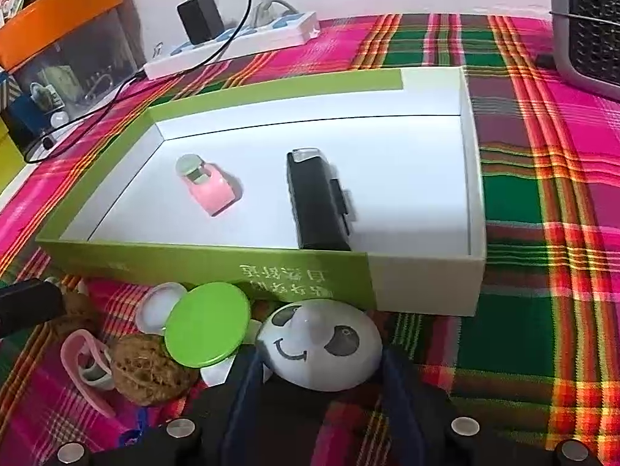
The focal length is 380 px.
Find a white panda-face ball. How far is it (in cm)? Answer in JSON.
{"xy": [325, 346], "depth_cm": 11.7}
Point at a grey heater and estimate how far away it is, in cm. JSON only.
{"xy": [600, 25], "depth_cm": 16.8}
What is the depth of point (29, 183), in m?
0.363
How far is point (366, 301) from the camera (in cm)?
13.9
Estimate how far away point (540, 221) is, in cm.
15.3
